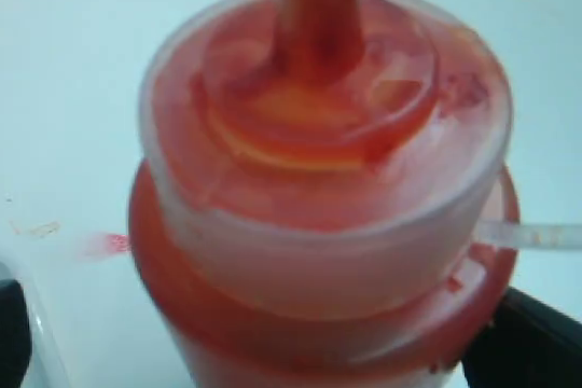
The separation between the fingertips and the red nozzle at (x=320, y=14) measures 7.7 cm.
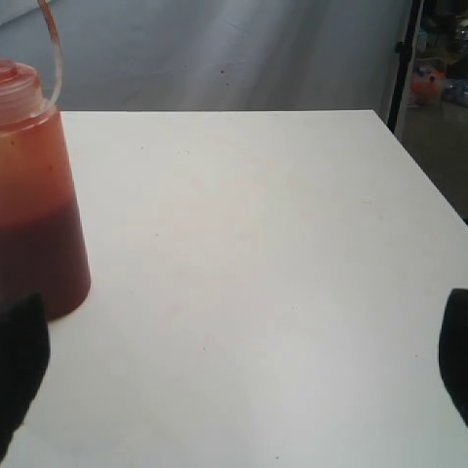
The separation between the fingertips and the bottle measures 21.7 cm.
